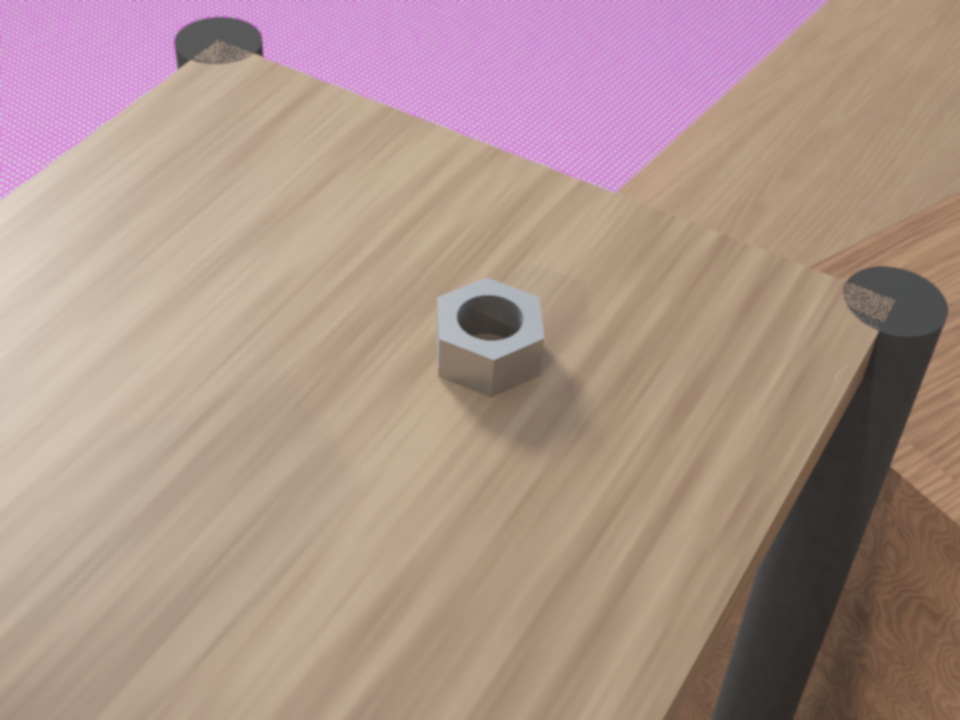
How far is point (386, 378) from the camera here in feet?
0.870

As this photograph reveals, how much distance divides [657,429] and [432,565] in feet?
0.169

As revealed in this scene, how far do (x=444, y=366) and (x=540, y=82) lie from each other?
89.62 inches

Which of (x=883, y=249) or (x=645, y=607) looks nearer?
(x=645, y=607)

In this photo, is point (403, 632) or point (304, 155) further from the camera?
point (304, 155)

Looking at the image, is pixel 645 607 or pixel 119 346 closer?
pixel 645 607

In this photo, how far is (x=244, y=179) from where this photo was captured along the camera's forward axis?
0.305 m

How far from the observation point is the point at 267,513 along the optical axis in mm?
241

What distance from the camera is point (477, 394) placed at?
0.263 meters

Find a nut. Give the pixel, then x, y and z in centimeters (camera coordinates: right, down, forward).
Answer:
(489, 317), at (0.2, -0.8, 27.2)

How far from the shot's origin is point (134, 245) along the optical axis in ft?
0.946

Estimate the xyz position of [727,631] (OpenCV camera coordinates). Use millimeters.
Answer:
(77, 85, 442)

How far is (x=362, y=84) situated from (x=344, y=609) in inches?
90.24

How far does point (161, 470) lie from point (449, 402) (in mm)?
53

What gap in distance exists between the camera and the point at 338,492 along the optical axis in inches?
9.66

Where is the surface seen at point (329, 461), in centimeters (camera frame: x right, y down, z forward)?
(-2.7, 1.8, 25.0)

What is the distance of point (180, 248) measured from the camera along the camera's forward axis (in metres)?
0.288

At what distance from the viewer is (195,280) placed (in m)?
0.282
